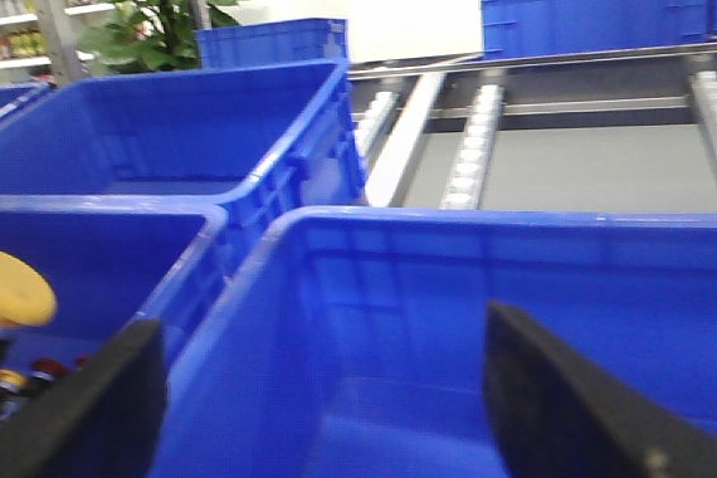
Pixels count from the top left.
Measured from the fingertips, the yellow button located at (3, 287) is 20 centimeters away.
Going by the hand-eye camera, the hand must shift toward the box located at (327, 384) down.
The approach depth from the fingertips to the box located at (327, 384) is about 29 centimeters.
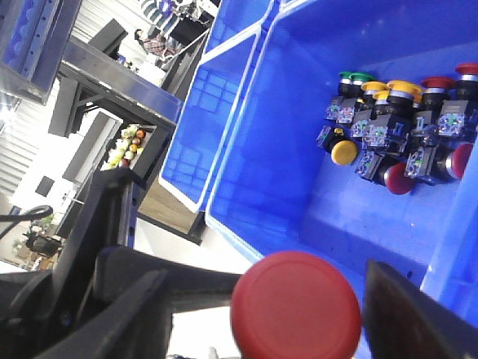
Measured from the fingertips, the red button located at (296, 313) is 2 centimeters away.
